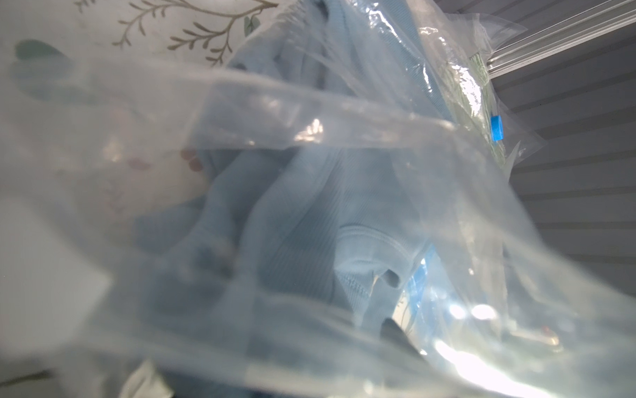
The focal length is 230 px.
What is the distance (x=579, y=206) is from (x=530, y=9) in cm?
34.1

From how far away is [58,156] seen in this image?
0.249ft

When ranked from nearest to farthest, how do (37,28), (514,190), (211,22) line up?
1. (37,28)
2. (211,22)
3. (514,190)

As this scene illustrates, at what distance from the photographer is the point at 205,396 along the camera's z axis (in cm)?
6.2

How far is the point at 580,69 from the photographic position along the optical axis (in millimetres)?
453

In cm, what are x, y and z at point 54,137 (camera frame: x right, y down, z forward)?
(-8.8, -1.9, 7.5)

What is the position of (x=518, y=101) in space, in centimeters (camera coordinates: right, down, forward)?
(43.0, -19.7, 52.0)

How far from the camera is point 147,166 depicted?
0.092 meters

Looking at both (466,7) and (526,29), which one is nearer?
(466,7)

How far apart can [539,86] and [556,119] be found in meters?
0.072

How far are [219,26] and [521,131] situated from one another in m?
0.628

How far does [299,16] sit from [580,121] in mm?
588

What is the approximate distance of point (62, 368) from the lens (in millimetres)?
71

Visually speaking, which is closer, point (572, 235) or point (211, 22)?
point (211, 22)

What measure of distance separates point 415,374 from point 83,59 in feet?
0.481

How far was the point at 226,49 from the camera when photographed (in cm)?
11.9

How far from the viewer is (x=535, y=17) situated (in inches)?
17.08

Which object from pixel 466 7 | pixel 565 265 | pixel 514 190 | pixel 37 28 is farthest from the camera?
pixel 514 190

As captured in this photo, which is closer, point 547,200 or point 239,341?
point 239,341

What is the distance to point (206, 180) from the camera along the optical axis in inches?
4.20

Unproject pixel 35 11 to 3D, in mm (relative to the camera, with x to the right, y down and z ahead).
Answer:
(-93, -58, 74)

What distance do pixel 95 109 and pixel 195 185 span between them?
0.041m

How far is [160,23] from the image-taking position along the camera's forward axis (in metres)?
0.099
